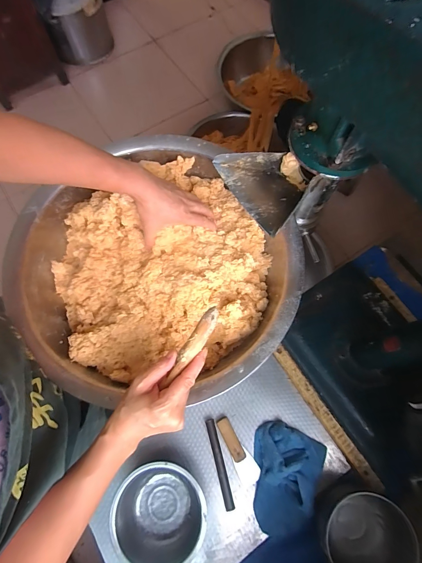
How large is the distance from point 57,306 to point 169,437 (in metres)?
0.395

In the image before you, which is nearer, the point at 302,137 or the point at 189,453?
the point at 302,137

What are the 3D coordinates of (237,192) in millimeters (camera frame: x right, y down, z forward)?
(43, -142, 479)

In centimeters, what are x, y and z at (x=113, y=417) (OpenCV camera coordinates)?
(-11.9, 16.6, 36.8)

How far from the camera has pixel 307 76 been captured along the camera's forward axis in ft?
0.891

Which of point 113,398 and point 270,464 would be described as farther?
point 270,464

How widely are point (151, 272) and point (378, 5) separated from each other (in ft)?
1.279

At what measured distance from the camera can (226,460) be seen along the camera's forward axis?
0.682 meters

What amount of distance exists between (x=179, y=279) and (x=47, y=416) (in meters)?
0.246

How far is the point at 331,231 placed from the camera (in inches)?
61.24

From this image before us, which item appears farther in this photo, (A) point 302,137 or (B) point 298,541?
(B) point 298,541

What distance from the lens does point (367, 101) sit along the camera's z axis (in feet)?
0.786

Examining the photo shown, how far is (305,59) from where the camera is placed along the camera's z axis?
0.263m

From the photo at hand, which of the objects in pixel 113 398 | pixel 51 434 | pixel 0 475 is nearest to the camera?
pixel 0 475

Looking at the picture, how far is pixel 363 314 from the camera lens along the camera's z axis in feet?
2.445

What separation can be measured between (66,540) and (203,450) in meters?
0.404

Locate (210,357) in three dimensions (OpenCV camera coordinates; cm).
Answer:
(0.0, 12.4, 49.3)

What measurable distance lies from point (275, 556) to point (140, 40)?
2.369 m

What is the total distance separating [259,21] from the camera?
1.853 meters

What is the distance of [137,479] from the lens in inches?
24.63

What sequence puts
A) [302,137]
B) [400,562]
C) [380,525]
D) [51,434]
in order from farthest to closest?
[380,525] > [400,562] > [302,137] > [51,434]

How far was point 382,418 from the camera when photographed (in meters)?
0.674

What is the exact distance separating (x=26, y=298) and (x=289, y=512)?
67.0 cm
